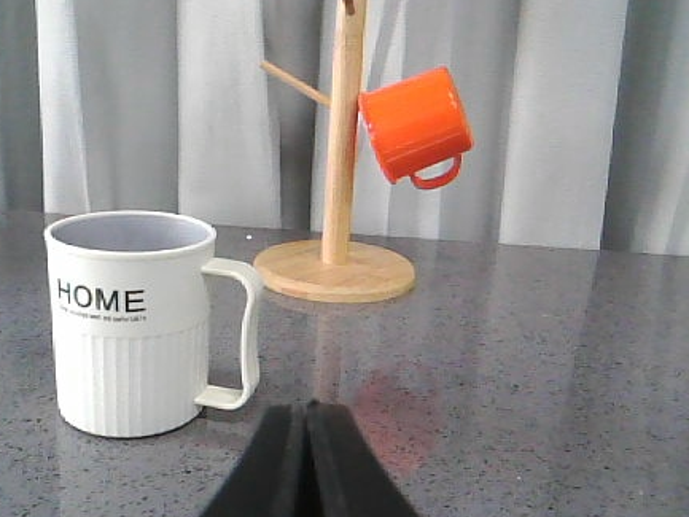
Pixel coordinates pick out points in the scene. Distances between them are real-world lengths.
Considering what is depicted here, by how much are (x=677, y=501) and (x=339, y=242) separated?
1.092 ft

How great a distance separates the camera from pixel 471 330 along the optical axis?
0.550 m

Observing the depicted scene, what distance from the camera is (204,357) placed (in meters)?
0.399

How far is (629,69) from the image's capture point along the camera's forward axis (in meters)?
0.730

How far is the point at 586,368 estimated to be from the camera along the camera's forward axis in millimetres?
501

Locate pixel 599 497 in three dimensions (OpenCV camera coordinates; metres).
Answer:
(0.115, 0.109, 0.363)

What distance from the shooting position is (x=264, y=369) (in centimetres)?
46.8

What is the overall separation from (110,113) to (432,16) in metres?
0.323

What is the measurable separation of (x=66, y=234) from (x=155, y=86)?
0.407 metres

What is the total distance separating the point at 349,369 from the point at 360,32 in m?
0.260

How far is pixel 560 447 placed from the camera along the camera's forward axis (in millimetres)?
404

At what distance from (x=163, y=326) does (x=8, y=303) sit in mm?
230

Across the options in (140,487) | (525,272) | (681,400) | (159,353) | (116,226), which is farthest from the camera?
(525,272)

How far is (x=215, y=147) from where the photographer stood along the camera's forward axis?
2.503 ft

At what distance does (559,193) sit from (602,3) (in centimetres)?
16.8

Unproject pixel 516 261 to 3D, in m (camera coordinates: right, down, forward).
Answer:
(0.154, 0.003, 0.717)

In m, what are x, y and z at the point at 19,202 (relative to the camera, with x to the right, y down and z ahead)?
(-0.342, -0.059, 0.814)

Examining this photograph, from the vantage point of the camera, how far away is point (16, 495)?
0.332m

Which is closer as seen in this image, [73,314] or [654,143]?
[73,314]

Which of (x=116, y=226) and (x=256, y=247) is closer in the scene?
(x=116, y=226)

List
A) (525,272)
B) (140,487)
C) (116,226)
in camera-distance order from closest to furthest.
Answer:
(140,487), (116,226), (525,272)

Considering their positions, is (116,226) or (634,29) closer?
(116,226)

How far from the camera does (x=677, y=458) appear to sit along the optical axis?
0.402 metres
